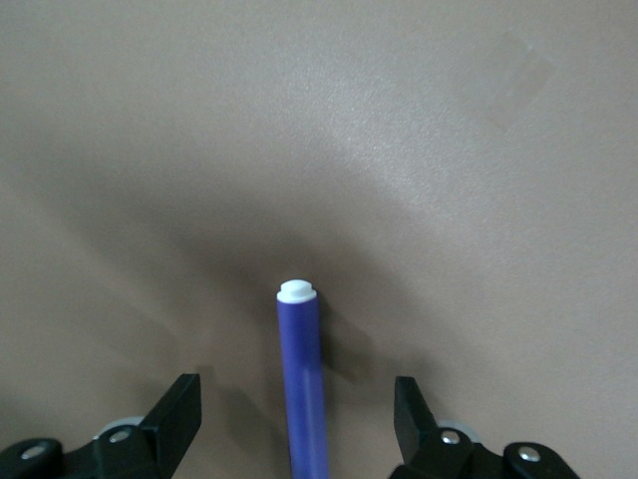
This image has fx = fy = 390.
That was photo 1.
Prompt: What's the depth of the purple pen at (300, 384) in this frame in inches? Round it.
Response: 6 inches.

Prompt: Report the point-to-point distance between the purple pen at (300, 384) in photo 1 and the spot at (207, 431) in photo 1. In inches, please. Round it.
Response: 2 inches.

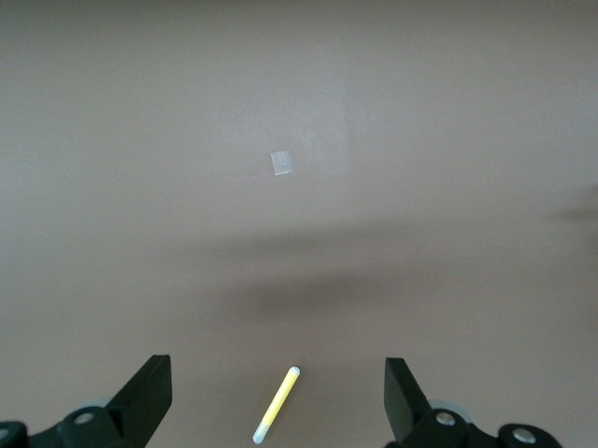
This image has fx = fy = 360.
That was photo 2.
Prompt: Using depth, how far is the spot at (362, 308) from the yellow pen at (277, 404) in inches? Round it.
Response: 7 inches.

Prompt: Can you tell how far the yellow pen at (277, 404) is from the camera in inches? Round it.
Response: 21 inches.

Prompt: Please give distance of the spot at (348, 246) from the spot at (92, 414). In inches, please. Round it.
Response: 17 inches.

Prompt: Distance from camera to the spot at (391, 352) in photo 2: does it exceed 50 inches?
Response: No.

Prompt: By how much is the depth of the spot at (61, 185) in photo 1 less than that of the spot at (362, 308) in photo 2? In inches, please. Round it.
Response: 15 inches.

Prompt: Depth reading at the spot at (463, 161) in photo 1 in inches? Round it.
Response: 6 inches.

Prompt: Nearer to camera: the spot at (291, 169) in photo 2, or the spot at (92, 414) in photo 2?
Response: The spot at (92, 414) in photo 2.

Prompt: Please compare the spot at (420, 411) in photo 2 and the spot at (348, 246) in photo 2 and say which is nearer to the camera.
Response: The spot at (420, 411) in photo 2.

